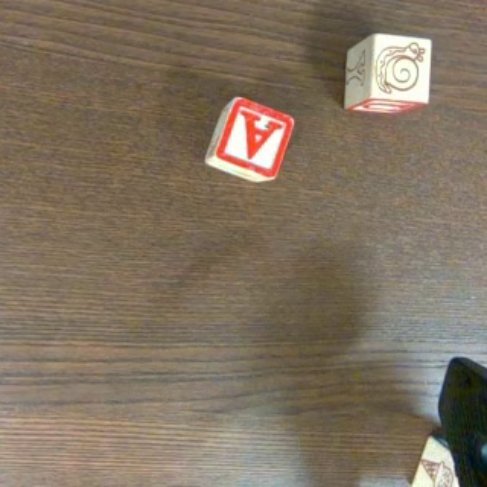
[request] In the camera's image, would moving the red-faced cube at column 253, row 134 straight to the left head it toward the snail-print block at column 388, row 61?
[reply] no
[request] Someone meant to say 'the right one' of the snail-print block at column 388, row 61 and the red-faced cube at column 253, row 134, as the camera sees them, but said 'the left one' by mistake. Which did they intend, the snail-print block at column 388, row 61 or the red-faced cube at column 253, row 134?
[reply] the snail-print block
